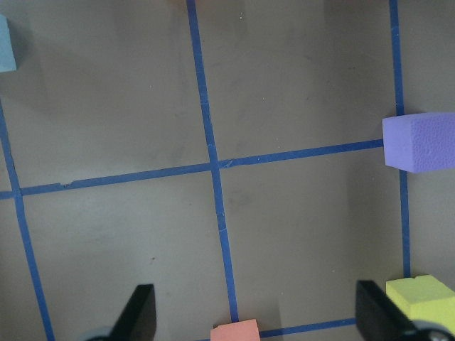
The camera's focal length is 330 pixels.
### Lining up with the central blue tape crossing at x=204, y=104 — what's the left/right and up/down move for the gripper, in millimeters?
left: 42 mm, up: 110 mm

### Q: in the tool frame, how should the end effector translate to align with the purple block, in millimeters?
right: 190 mm, up: 68 mm

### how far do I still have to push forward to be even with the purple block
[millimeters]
199 mm

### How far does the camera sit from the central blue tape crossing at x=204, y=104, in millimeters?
397 mm

